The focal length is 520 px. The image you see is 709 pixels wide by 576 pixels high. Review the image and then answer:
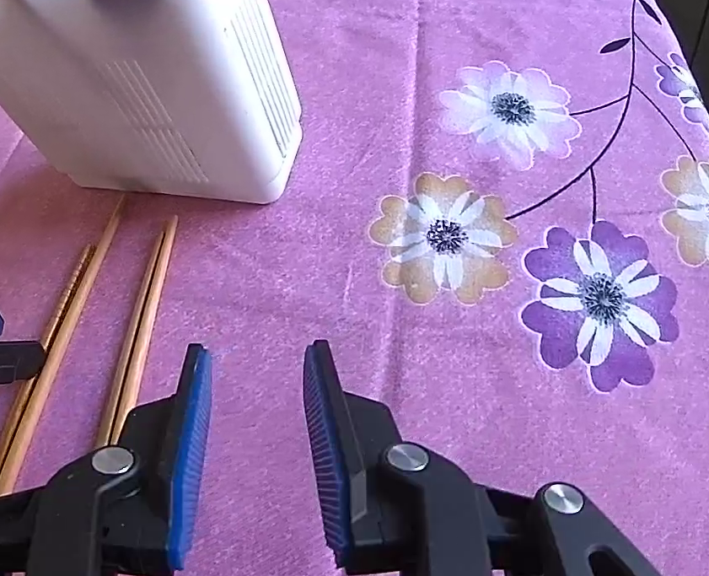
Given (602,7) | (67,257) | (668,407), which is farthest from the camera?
(602,7)

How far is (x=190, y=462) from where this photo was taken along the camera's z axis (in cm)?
8.5

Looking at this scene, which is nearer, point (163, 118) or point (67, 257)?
point (163, 118)

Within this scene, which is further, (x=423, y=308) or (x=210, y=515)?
(x=423, y=308)

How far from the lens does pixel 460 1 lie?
0.961 ft

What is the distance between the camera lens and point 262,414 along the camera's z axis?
0.20 metres

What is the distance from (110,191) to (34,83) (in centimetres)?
9.0

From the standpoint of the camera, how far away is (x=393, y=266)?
0.22 meters

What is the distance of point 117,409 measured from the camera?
0.655ft

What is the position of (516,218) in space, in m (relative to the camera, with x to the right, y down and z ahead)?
(0.072, -0.028, 0.219)

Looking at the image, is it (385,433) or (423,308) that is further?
(423,308)

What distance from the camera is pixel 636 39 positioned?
26.1 centimetres

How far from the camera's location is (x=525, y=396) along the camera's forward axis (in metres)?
0.19

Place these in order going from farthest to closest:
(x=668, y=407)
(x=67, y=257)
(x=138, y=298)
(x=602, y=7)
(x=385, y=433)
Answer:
(x=602, y=7) → (x=67, y=257) → (x=138, y=298) → (x=668, y=407) → (x=385, y=433)

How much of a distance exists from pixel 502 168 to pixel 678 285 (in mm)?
98

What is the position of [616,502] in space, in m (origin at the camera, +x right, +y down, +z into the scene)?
(0.100, 0.079, 0.163)

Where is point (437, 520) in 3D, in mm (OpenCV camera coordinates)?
(13, 34, 70)

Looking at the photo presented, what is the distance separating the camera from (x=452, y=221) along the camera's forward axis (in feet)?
0.73

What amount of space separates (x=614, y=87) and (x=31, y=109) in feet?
0.98

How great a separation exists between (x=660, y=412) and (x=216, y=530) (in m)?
0.17

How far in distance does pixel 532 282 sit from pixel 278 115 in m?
0.13

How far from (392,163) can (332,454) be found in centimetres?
17.8

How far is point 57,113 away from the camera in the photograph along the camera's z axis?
195 millimetres
